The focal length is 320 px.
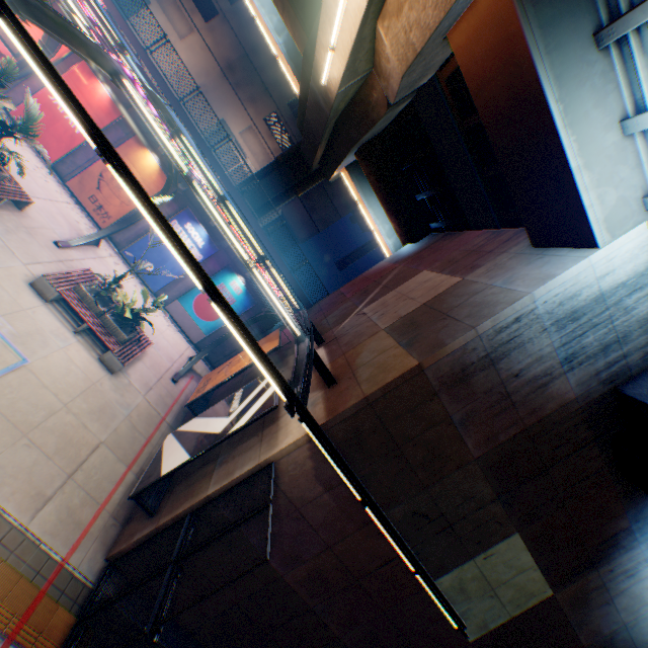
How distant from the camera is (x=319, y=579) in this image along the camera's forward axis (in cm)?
888

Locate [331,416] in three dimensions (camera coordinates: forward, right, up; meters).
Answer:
(7.71, 0.18, -2.21)

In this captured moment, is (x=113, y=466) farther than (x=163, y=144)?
Yes

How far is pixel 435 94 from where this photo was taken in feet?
43.6

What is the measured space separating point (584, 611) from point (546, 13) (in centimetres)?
1624

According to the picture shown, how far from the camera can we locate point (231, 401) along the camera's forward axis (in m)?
9.95

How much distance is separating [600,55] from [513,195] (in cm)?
309

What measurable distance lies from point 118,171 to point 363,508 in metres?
8.86

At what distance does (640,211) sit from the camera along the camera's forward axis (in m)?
7.31

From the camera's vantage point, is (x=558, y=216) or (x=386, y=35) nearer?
(x=558, y=216)

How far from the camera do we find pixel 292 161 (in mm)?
25391

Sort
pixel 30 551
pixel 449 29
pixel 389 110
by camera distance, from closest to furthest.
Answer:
pixel 30 551 → pixel 449 29 → pixel 389 110

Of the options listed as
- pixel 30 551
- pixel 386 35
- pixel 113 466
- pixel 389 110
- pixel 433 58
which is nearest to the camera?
pixel 30 551

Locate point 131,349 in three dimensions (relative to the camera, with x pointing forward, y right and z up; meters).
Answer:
(12.56, -7.48, -1.00)

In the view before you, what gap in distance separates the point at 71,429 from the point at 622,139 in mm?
15238

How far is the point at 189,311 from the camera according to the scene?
1831 centimetres

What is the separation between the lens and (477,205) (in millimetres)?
14594

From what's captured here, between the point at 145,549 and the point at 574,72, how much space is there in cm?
1383

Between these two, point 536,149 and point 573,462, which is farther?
point 573,462

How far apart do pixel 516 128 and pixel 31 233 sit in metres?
16.3

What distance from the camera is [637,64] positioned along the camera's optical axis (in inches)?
242

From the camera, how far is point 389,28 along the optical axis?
323 inches

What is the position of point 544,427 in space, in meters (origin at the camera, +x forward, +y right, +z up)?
(8.45, 5.74, -2.71)
